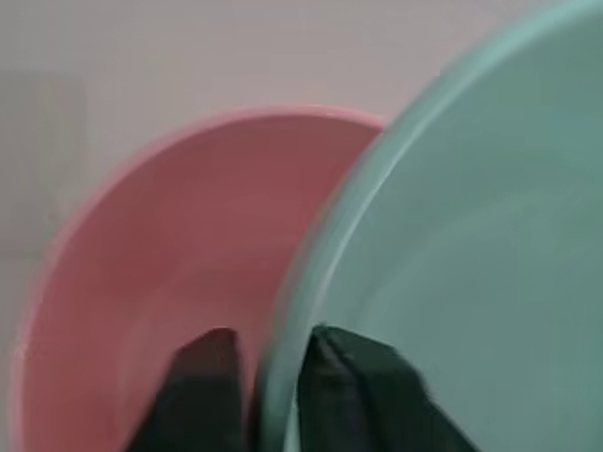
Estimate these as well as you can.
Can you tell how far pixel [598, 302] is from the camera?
5.4 inches.
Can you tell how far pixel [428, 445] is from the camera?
2.6 inches.
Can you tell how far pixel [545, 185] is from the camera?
4.8 inches.
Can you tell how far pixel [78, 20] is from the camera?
8.4 inches.
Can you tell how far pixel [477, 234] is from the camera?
4.8 inches.
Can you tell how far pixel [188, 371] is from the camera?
2.9 inches.
